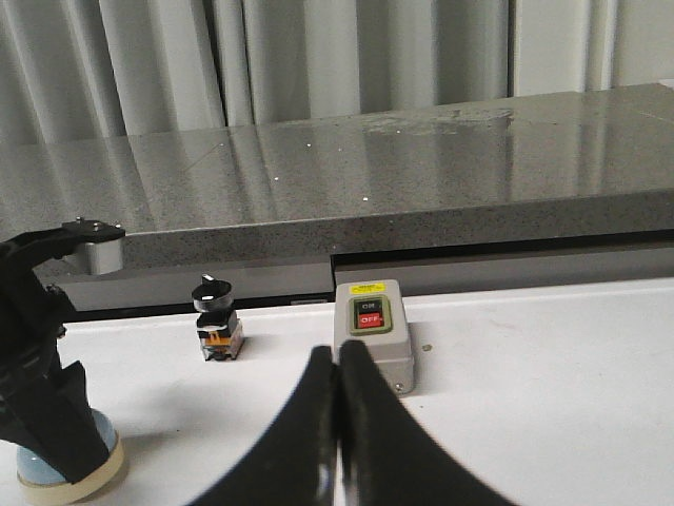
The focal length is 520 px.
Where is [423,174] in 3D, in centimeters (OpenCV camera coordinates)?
(10.8, -7.9, 62.0)

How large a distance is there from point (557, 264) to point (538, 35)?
0.67 m

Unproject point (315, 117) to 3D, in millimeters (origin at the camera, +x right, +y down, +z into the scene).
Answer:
(-40, -271, 1144)

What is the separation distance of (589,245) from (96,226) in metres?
0.45

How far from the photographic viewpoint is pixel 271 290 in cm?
55.7

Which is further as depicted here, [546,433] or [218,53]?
[218,53]

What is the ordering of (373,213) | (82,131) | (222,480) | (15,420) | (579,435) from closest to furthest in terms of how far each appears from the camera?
(222,480), (15,420), (579,435), (373,213), (82,131)

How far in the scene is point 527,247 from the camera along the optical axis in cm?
52.5

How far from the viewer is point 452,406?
38.7 centimetres

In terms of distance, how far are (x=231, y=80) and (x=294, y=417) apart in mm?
1056

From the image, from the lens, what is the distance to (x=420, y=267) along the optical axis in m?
0.53

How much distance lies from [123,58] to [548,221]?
91.1 centimetres

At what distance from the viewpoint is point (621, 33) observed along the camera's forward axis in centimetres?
100.4

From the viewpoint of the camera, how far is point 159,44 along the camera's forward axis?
106.1cm

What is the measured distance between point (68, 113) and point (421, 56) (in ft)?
2.52

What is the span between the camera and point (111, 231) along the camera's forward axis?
32.3cm

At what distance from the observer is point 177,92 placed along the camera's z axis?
3.550 feet

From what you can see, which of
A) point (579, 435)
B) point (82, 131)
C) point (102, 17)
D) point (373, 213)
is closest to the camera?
point (579, 435)

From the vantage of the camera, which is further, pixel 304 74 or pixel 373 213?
pixel 304 74

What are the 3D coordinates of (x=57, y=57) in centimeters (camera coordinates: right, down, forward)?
(-57.7, -38.2, 109.3)

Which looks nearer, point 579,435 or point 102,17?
point 579,435

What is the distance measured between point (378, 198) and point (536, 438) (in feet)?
0.93

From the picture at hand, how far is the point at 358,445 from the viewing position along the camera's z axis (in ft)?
0.25
